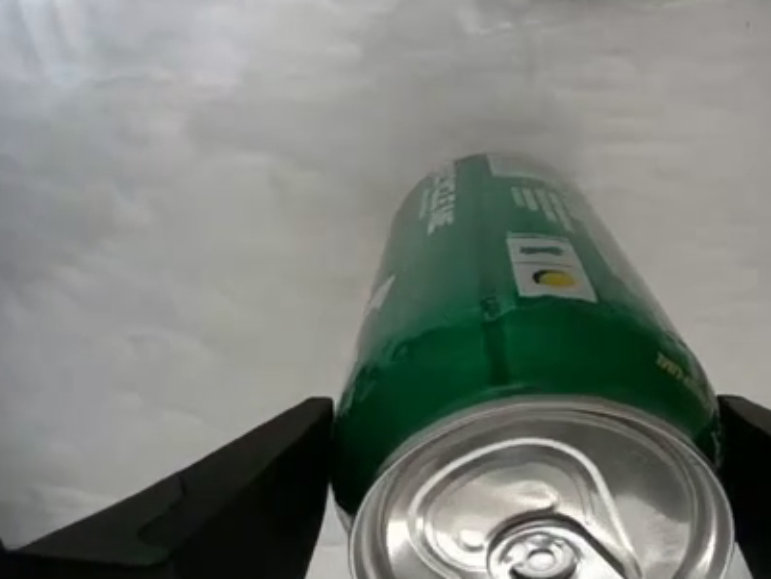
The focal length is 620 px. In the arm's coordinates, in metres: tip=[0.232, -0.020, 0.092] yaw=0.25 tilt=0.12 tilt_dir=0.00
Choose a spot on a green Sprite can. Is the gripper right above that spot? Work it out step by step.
Green Sprite can: at (529, 493)
Going straight down, the gripper lands at: (512, 422)
Offset right in the picture ~ -0.003 m
Offset up in the picture ~ 0.007 m (measured in the arm's xy plane; from this camera angle, the point appears below the landing spot)
Picture right, in the arm's axes = (cos(yaw), sin(yaw)) = (cos(0.25), sin(0.25)) = (0.969, 0.247)
Picture up, in the arm's axes = (-sin(yaw), cos(yaw)) = (-0.247, 0.969)
Move = offset right * picture right + offset up * picture up = -0.003 * (0.969, 0.247) + 0.007 * (-0.247, 0.969) = (-0.005, 0.006) m
New position = tip + move = (0.232, -0.020) + (-0.005, 0.006) = (0.227, -0.014) m
Length of the move = sqrt((-0.005)**2 + 0.006**2) = 0.008 m
Lined up (within 0.02 m)? 0.008 < 0.02, so yes
